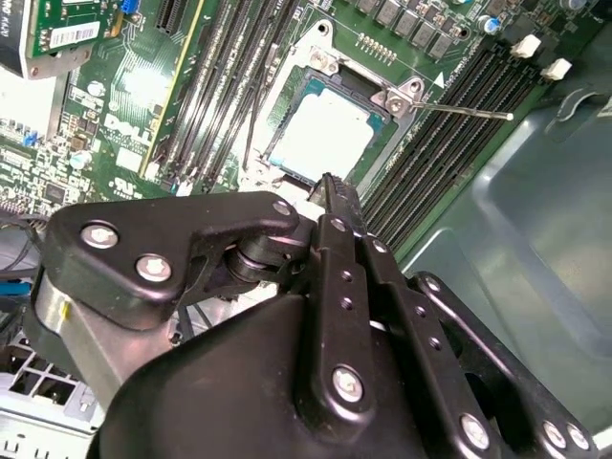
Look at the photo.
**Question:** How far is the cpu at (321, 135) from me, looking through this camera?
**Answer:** 20.7 cm

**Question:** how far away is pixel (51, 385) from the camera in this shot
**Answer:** 24.0 cm

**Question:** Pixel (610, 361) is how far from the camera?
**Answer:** 12.1 cm

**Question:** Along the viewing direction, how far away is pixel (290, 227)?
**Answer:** 11.3 cm

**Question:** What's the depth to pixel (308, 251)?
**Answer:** 11.7 cm

